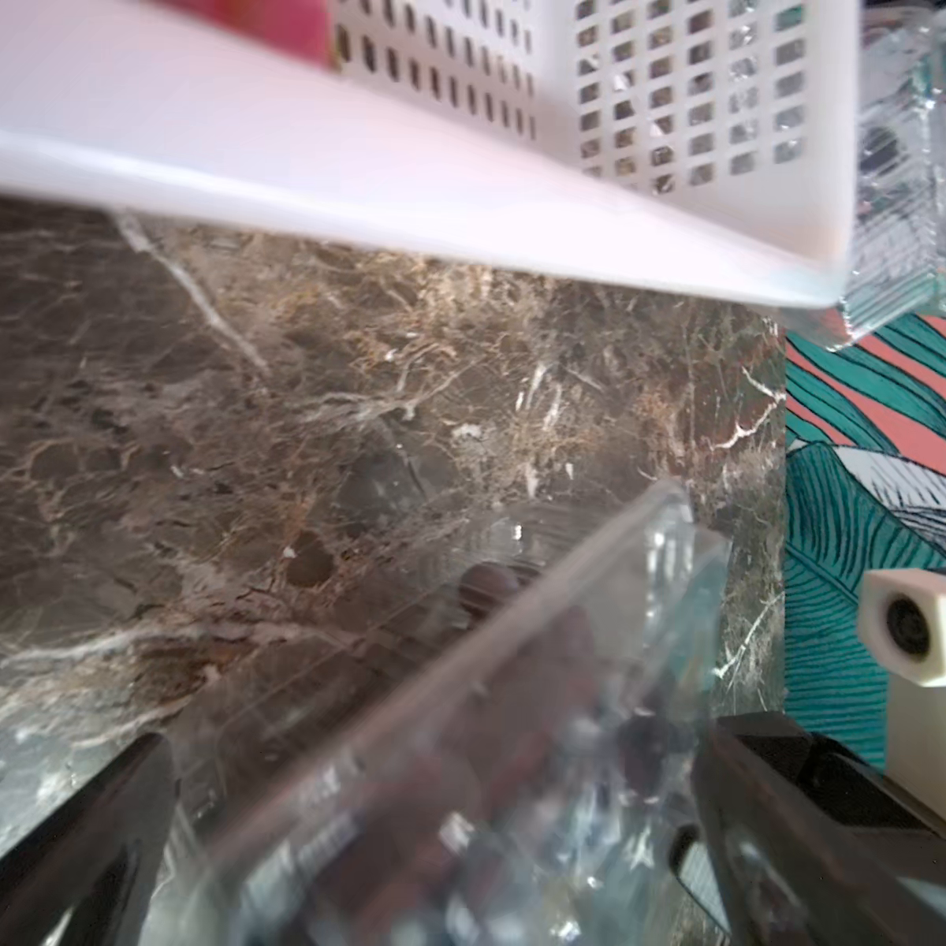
Q1. What is the projected distance from the fingertips to the white basket located at (749, 195) along the approach direction?
A1. 0.154 meters.

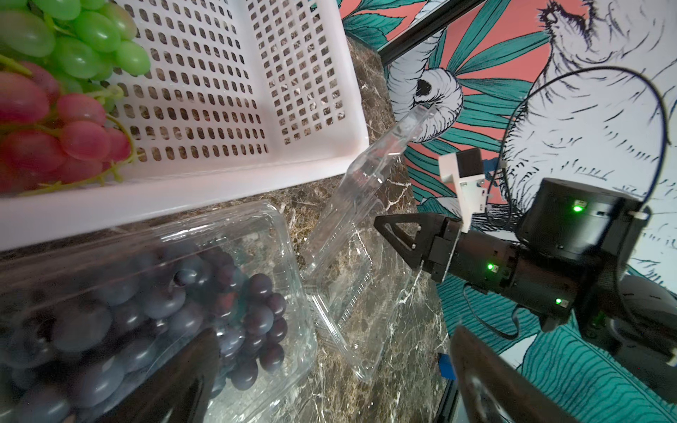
Q2. What is the projected distance from the fingertips to the white basket located at (252, 60) along the approach direction?
A2. 0.249 meters.

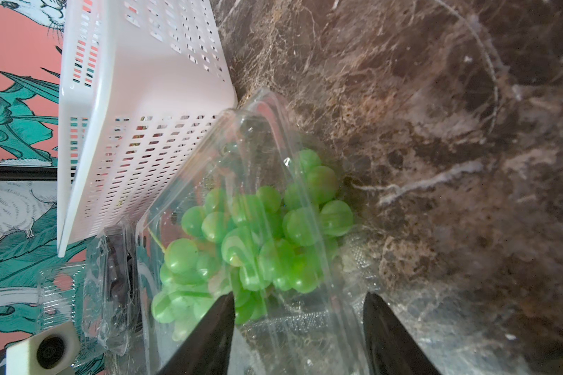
Q3. What is the projected distance from the fingertips to the white basket located at (148, 91) along the approach direction?
A3. 0.087 meters.

